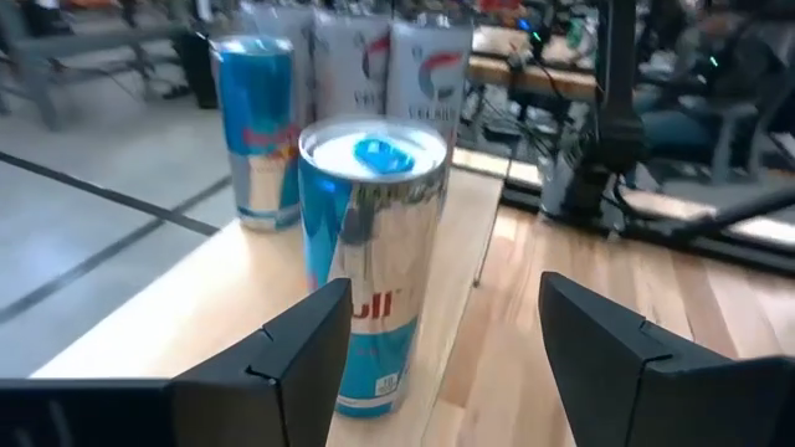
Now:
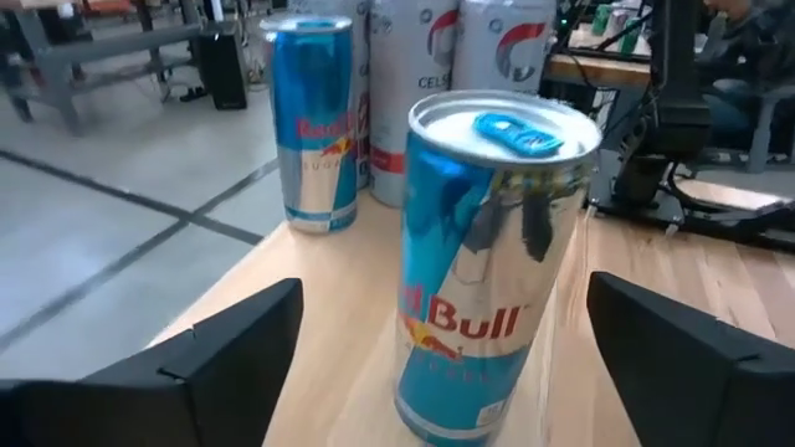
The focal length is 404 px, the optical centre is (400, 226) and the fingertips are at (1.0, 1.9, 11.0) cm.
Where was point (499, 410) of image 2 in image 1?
[396, 381]
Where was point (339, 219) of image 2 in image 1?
[284, 217]
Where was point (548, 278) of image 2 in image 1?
[416, 269]
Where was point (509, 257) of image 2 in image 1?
[382, 252]
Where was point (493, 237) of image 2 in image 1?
[366, 236]
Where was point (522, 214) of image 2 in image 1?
[382, 218]
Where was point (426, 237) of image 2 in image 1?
[316, 236]
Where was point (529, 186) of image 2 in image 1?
[385, 197]
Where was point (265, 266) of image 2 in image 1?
[211, 259]
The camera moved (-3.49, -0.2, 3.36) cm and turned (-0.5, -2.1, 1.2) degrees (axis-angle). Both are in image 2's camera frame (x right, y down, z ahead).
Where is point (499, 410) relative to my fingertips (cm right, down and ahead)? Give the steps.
In image 1: (396, 381)
Lens distortion: small
Without the rotation = (396, 381) rotated by (0.5, 2.1, -1.2) degrees = (414, 377)
Shift in x = 414 - 499 = -85 px
Pixels from centre = 414 - 400 = 14 px
Depth = (focal length * move right - pixels from centre * move ahead) / shift = (404 * (-3.49) - 14 * 3.36) / (-85) = (-1409.96 - 47.04) / (-85) = -1457 / (-85) = 17.1 cm
Right of the camera = (x - centre x) * depth / focal length = (499 - 400) * 17.1 / 404 = 4.2 cm
Down from the camera = (y - centre y) * depth / focal length = (410 - 226) * 17.1 / 404 = 7.8 cm
From the fingertips = (right, down, depth) - fingertips = (4.2, 7.8, 17.1) - (1.0, 1.9, 11.0) = (3.2, 5.9, 6.1) cm
Between the fingers? no
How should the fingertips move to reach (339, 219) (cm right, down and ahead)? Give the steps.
In image 1: (284, 217)
Lens distortion: small
Without the rotation = (284, 217) rotated by (0.5, 2.1, -1.2) degrees = (300, 216)
Shift in x = 300 - 339 = -39 px
Pixels from centre = 300 - 400 = -100 px
Depth = (focal length * move right - pixels from centre * move ahead) / shift = (404 * (-3.49) - (-100) * 3.36) / (-39) = (-1409.96 - (-336)) / (-39) = -1073.96 / (-39) = 27.5 cm
Right of the camera = (x - centre x) * depth / focal length = (339 - 400) * 27.5 / 404 = -4.2 cm
Down from the camera = (y - centre y) * depth / focal length = (219 - 226) * 27.5 / 404 = -0.5 cm
From the fingertips = (right, down, depth) - fingertips = (-4.2, -0.5, 27.5) - (1.0, 1.9, 11.0) = (-5.2, -2.4, 16.5) cm
Between the fingers? no
